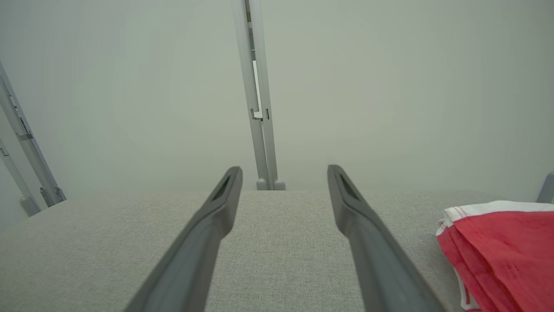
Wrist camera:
Camera-to-spot at 79,88 range? Estimated at 803 mm.
Give me the depth of the spot at 61,30. It's roughly 730 mm from the lens.
Compute the norm of the vector from the spot at 79,88 to the spot at 277,129. My estimate is 793 mm.
